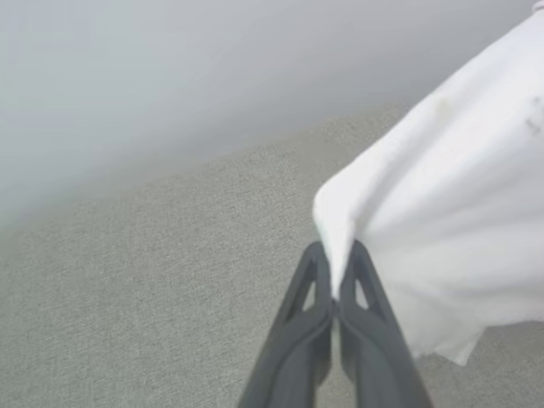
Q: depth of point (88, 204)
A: 17.4in
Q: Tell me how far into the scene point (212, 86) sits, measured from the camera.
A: 22.0in
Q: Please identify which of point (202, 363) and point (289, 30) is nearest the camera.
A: point (202, 363)
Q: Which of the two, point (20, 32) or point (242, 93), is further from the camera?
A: point (242, 93)
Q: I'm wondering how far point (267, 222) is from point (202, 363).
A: 4.7in
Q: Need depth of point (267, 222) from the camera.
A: 14.1in
